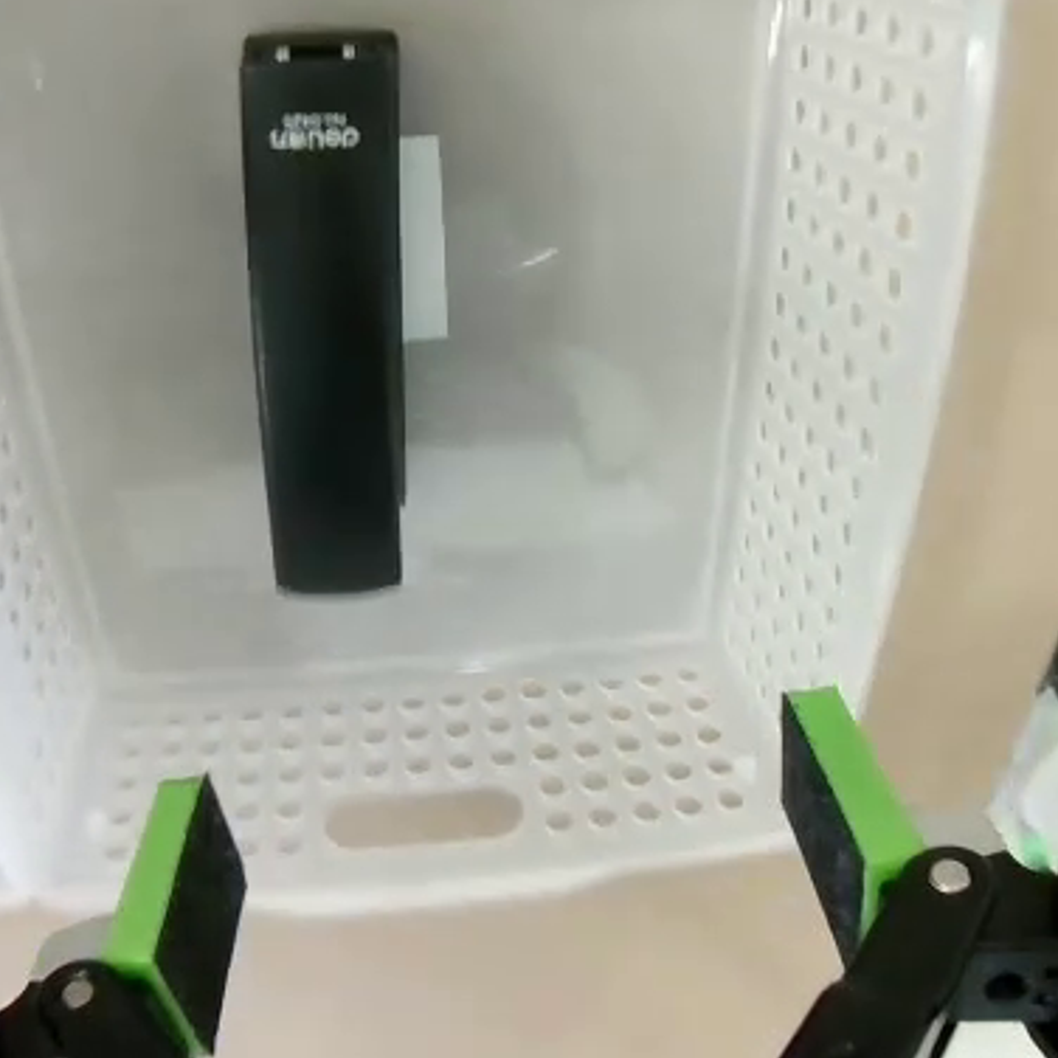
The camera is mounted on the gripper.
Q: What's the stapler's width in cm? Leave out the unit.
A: 2.9
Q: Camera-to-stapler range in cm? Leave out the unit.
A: 19.4
